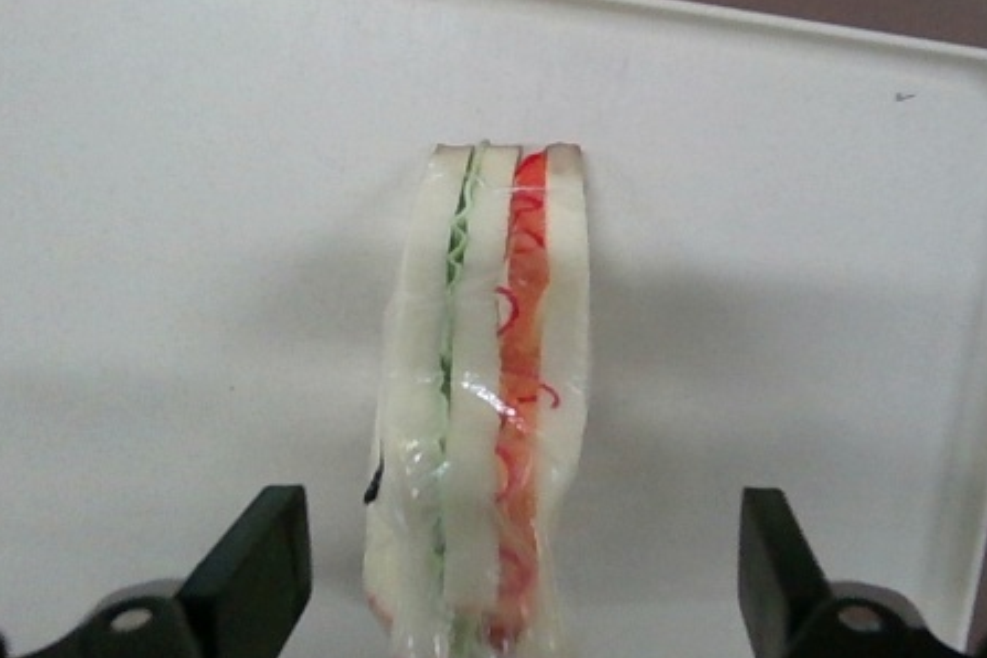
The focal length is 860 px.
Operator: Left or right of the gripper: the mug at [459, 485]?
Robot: not found
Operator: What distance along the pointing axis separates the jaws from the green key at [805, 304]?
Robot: can't see any green key
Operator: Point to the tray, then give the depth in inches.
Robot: [126, 160], 9.9 inches
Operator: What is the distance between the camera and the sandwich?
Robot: 7.8 inches
